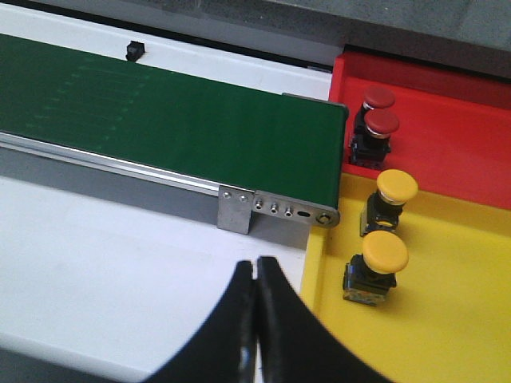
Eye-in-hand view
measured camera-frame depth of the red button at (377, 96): 45.7 cm
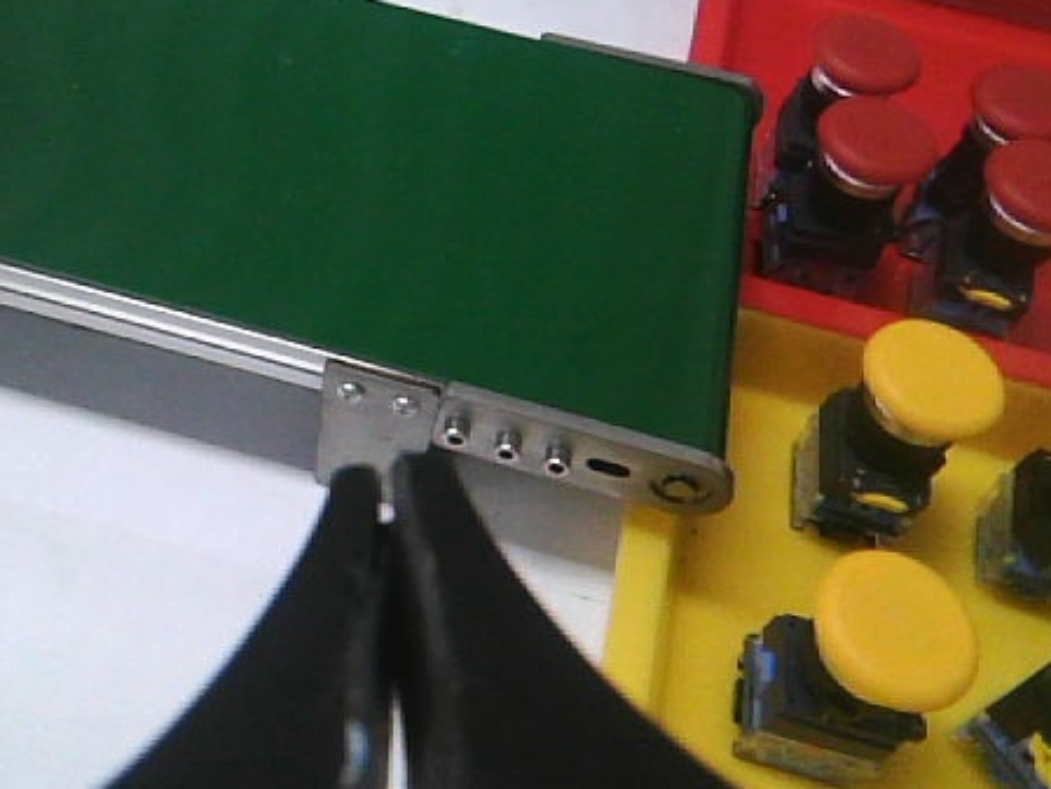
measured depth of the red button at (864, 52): 40.3 cm
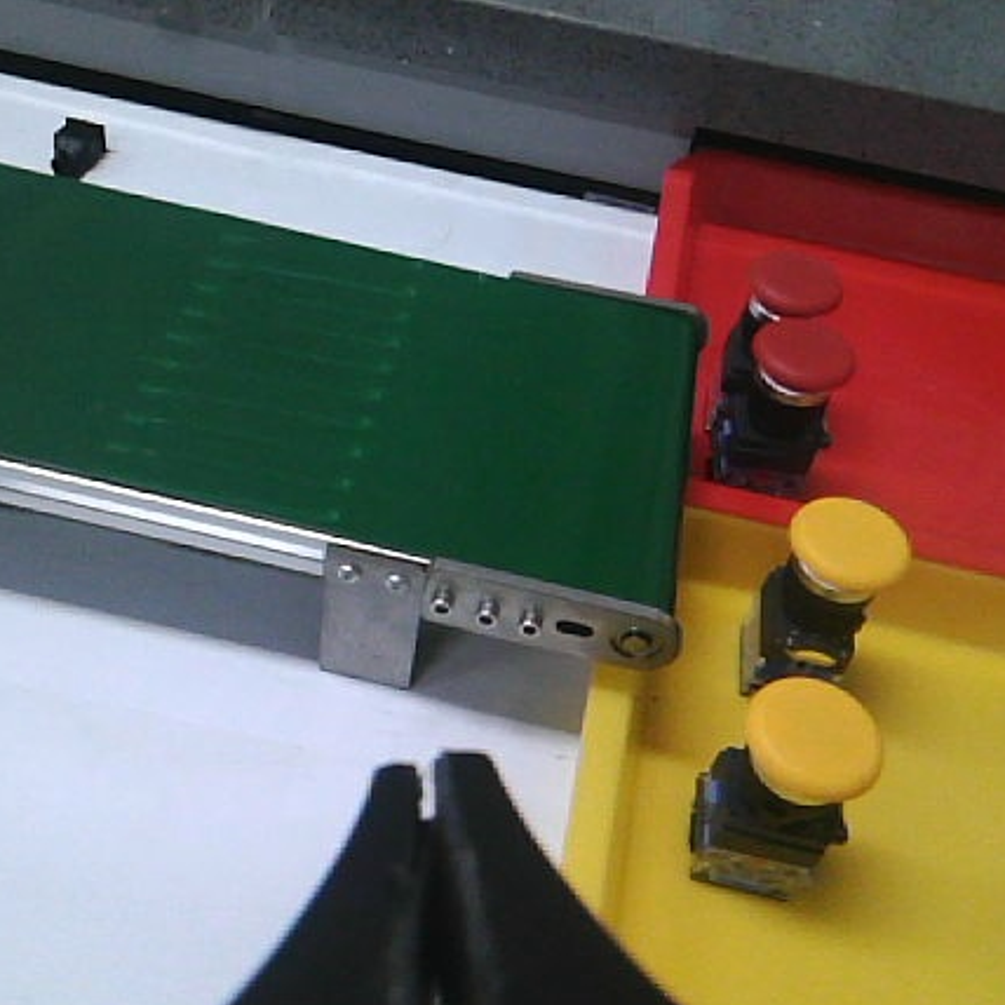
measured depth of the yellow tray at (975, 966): 36.0 cm
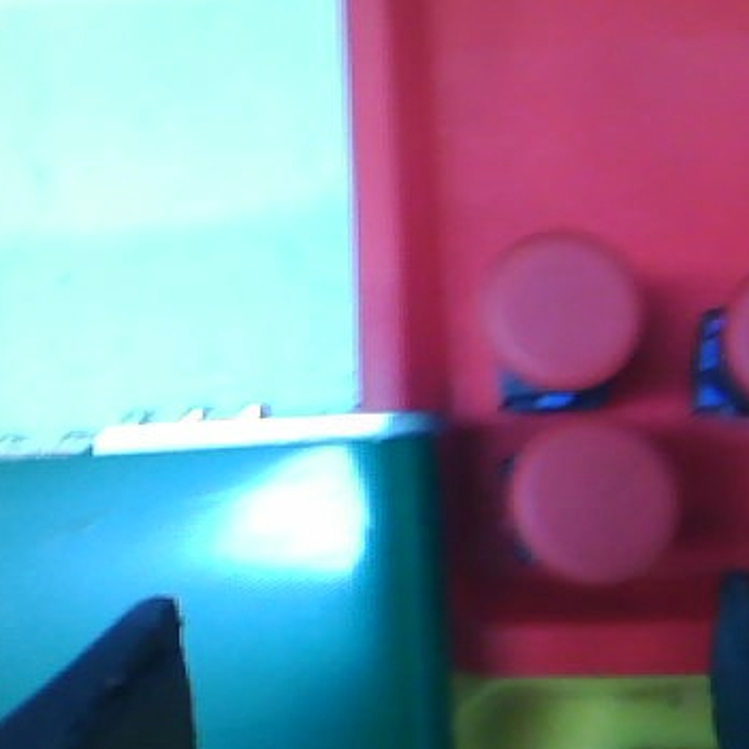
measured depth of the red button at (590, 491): 23.3 cm
